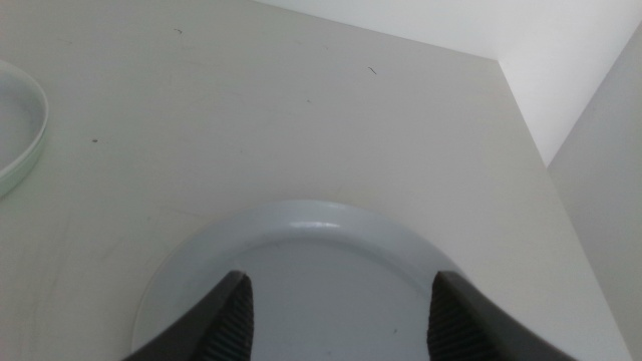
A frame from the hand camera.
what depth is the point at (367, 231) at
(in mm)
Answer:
~296 mm
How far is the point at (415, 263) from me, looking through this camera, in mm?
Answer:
~286 mm
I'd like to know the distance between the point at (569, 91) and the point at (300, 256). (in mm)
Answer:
~526 mm
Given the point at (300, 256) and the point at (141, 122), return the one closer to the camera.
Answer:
The point at (300, 256)
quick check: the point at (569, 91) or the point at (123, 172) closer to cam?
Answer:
The point at (123, 172)
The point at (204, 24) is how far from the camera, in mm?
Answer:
~504 mm
